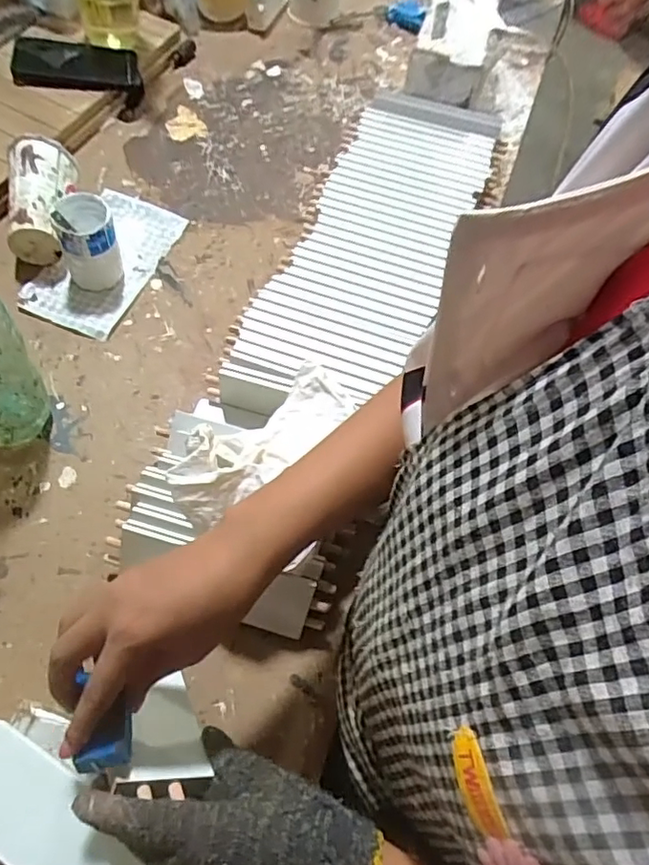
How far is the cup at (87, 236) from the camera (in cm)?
67.0
